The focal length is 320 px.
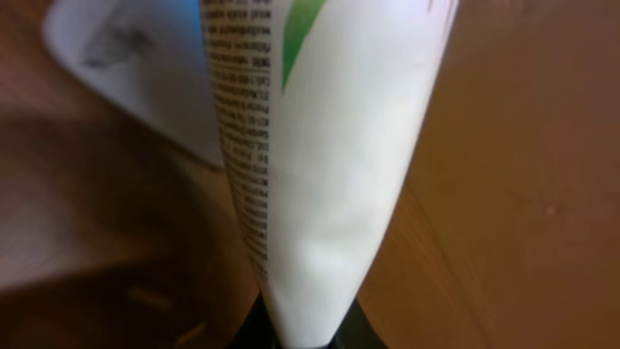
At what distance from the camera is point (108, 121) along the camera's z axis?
0.117 metres

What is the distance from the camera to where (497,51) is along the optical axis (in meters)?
0.209

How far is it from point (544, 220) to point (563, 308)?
0.149 metres

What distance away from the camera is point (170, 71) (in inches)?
4.10

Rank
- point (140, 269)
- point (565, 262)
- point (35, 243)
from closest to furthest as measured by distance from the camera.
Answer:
point (35, 243)
point (140, 269)
point (565, 262)

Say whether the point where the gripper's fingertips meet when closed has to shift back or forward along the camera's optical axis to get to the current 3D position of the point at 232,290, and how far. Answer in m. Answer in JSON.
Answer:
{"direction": "forward", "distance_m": 0.054}

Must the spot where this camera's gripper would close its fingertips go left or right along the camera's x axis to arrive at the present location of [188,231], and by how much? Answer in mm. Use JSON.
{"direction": "left", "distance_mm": 51}

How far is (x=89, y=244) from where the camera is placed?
109 millimetres

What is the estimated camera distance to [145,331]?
12.0 cm

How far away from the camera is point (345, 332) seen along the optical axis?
0.196 feet

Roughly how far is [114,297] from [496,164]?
0.927ft

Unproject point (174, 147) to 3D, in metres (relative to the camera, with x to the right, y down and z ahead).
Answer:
(-0.057, -0.011, 0.135)

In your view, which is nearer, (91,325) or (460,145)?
(91,325)

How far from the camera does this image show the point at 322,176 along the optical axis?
6.0cm

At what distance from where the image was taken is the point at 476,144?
0.261m

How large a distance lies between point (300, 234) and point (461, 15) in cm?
20.6

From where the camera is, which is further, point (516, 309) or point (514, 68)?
point (516, 309)

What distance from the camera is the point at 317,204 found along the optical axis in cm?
6.2

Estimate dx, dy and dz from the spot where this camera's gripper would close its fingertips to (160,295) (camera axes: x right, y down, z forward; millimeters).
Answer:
(-58, 14, 30)

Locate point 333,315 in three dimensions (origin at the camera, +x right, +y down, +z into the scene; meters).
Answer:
(0.005, 0.029, 0.065)

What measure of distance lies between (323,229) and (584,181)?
0.933ft

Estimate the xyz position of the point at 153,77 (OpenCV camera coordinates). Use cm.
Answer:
(-5.3, -3.3, 10.7)

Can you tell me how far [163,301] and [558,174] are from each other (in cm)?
29.4

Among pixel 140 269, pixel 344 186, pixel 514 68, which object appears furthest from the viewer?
pixel 514 68

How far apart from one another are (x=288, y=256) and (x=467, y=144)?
24.6 cm

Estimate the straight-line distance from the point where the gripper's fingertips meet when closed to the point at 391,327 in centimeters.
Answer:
19.9

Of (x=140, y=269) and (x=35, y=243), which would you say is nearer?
(x=35, y=243)
